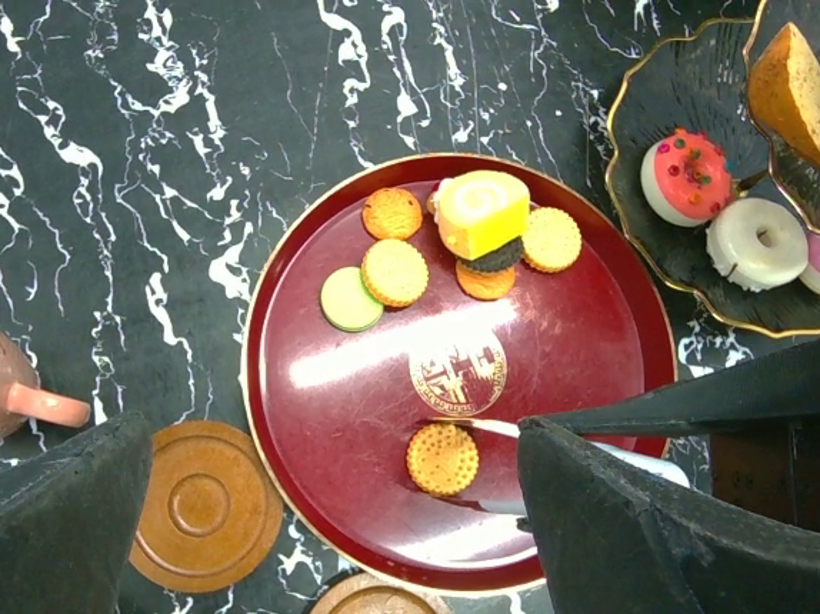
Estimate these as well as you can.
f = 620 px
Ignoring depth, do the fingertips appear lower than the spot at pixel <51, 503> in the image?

no

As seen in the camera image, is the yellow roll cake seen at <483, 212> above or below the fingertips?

above

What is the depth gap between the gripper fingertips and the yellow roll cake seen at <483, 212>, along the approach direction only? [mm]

248

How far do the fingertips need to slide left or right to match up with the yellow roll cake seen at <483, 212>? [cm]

9.6 right

